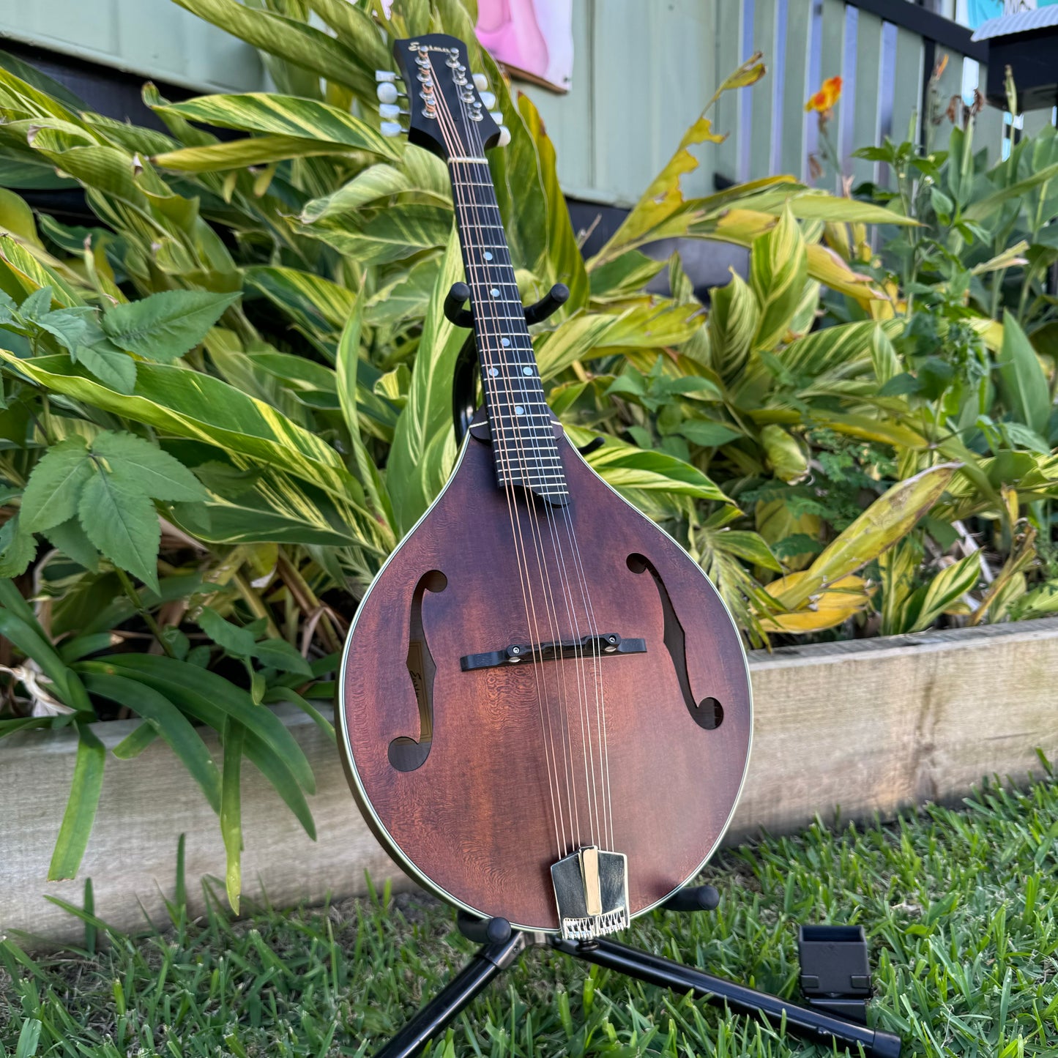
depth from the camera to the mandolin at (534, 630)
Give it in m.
0.887 m
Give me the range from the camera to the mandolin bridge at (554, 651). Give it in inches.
34.7 in
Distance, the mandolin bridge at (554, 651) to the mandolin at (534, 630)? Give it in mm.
19 mm
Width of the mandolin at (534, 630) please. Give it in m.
0.254 m
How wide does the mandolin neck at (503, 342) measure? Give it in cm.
3.7 cm
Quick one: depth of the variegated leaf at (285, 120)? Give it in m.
1.189 m
